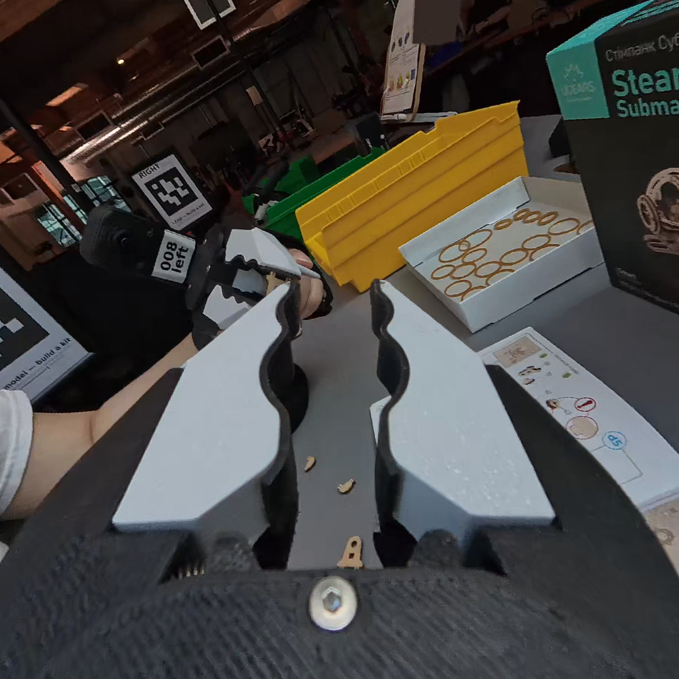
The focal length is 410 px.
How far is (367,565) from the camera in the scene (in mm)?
237

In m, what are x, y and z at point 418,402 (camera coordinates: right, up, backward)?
(0.016, -0.013, -0.086)

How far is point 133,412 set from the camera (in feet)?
0.273

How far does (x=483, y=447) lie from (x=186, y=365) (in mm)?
68

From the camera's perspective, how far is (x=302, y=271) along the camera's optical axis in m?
0.274

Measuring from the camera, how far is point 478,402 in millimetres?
86

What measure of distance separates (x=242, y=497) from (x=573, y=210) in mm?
458

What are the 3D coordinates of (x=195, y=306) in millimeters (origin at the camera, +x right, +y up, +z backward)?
(-113, 27, -317)

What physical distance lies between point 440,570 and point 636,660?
0.024 meters

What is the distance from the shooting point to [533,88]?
12.259 feet

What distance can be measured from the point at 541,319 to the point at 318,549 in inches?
9.11

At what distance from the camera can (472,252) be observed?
0.459m

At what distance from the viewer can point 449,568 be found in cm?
5.9

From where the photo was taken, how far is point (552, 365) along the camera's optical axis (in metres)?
0.269

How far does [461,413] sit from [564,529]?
0.084ft

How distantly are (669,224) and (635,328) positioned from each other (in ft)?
0.243

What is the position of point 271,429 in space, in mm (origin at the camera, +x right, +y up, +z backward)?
(-13, -17, -80)

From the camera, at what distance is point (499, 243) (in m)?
0.440
